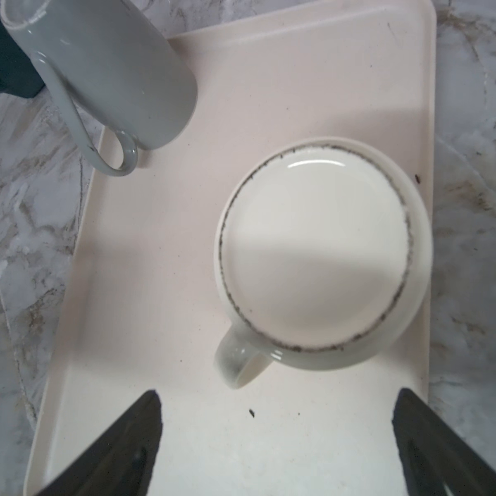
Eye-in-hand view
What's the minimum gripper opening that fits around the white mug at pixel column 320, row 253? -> 0.078m.
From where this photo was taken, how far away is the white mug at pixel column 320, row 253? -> 0.097m.
